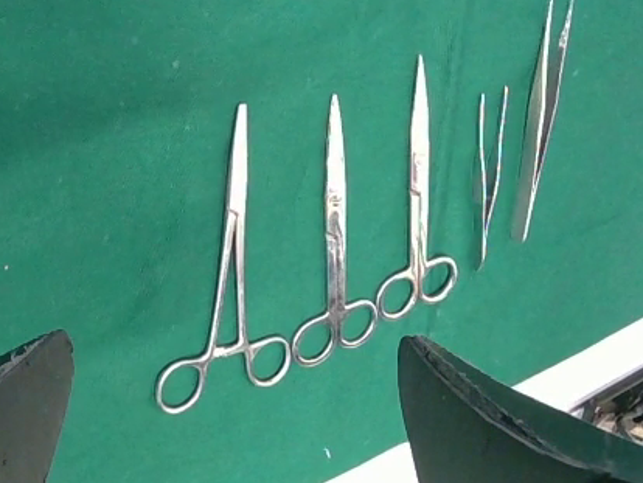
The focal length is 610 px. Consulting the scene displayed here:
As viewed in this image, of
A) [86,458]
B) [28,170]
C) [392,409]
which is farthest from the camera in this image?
[392,409]

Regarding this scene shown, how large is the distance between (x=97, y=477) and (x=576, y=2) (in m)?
0.324

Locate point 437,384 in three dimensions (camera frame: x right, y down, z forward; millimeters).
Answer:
(22, 28, 119)

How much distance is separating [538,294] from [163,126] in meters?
0.286

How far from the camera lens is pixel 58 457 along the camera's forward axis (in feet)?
0.811

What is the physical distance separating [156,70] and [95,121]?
0.028 meters

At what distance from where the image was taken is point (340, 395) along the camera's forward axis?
1.113 feet

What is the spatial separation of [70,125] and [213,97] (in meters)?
0.053

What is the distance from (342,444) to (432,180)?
6.41 inches

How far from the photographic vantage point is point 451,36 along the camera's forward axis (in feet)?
0.921

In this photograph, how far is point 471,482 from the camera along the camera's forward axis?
10.1cm

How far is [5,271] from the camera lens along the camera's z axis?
20.5cm

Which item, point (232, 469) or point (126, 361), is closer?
point (126, 361)

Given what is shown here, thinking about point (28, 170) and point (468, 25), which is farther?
point (468, 25)

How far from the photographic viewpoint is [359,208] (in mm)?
292

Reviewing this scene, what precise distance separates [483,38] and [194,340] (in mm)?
191

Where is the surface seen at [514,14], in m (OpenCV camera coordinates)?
(0.089, -0.105, 0.298)

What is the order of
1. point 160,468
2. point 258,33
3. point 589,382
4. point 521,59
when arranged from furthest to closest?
point 589,382, point 521,59, point 160,468, point 258,33

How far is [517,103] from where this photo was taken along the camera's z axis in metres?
0.324

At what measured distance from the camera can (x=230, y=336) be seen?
277mm

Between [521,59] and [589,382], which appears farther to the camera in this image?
[589,382]

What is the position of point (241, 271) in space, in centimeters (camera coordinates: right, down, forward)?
(-3.5, 1.3, 26.5)

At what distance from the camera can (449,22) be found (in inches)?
10.90
